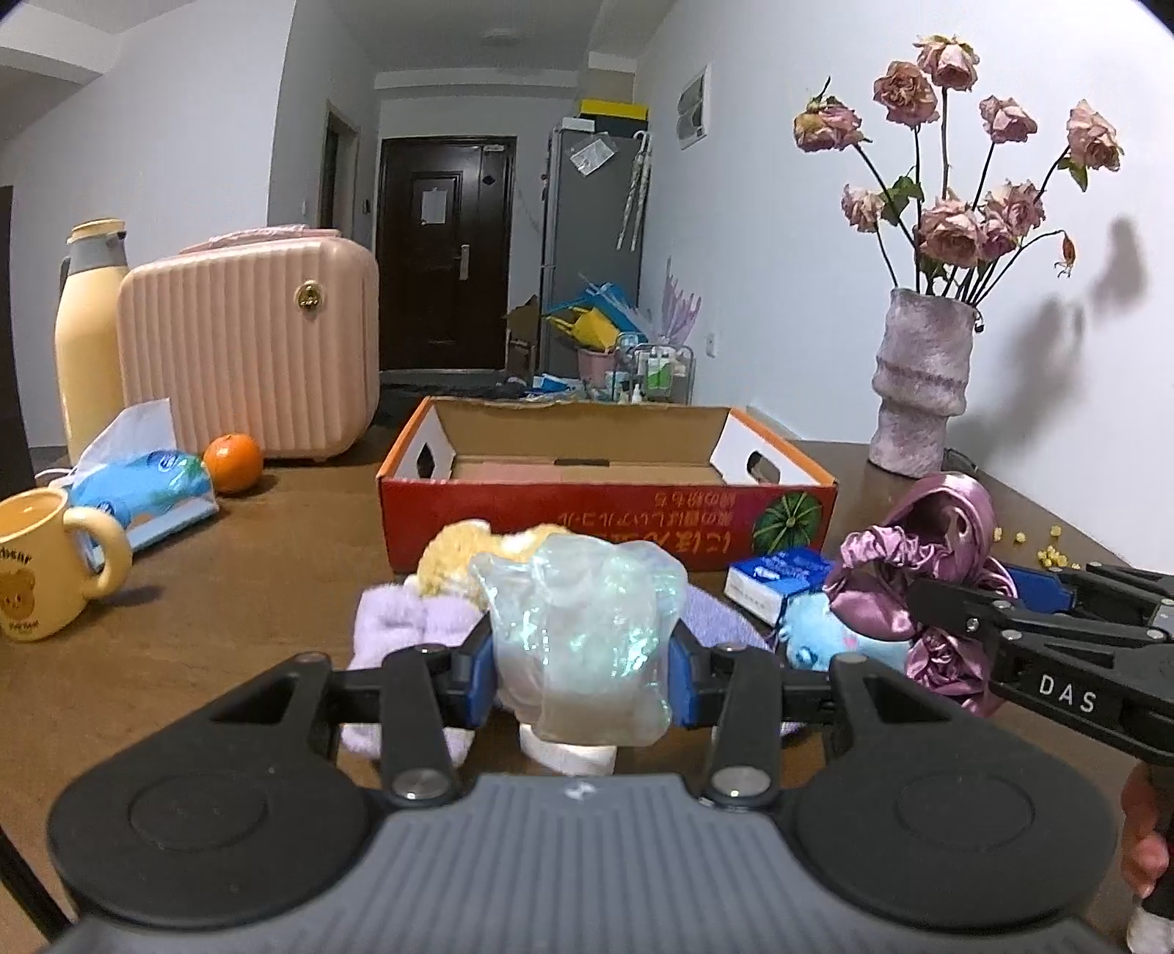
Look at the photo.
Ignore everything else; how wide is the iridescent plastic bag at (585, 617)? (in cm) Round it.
Just about 4cm.

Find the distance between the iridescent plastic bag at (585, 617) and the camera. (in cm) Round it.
13cm, roughly.

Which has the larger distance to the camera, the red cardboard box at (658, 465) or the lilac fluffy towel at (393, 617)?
I think the red cardboard box.

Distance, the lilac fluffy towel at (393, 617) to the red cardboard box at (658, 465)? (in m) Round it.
roughly 0.42m

